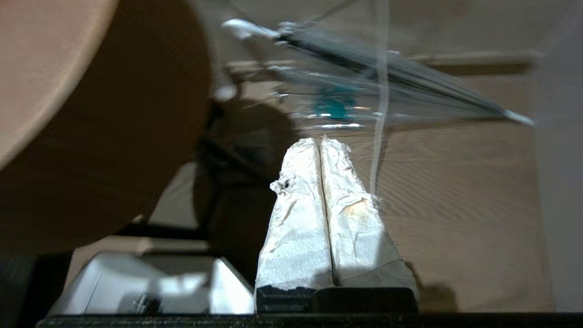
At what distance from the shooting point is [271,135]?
797 mm

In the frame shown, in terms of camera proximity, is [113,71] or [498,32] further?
[498,32]

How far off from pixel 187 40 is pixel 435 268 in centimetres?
65.9

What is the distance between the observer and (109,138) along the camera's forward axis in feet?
0.766

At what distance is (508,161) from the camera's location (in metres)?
0.663

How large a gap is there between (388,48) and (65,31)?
25.17 inches

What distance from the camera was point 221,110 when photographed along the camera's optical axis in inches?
33.19

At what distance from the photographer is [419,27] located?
61.2 cm

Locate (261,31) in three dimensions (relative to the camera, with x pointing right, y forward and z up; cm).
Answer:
(-6.4, 64.1, 29.9)

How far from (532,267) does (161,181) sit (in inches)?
28.91

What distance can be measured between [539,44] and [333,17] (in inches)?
17.97

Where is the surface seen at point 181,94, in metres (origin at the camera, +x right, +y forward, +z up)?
(-0.109, 0.291, 0.072)

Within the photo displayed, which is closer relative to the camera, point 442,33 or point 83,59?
point 83,59

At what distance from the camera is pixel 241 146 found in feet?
2.652

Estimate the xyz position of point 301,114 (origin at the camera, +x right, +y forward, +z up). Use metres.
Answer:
(0.028, 0.784, 0.141)

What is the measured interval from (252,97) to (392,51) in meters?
0.390

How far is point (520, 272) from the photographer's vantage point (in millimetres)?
605

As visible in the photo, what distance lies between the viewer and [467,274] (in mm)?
627

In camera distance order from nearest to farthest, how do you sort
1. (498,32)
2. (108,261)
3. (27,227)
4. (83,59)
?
(83,59)
(27,227)
(108,261)
(498,32)

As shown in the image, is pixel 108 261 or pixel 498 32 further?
pixel 498 32

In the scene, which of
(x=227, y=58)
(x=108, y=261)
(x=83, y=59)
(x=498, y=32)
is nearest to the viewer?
(x=83, y=59)

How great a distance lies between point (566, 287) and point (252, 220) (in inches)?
25.86

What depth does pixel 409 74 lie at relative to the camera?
25.05 inches
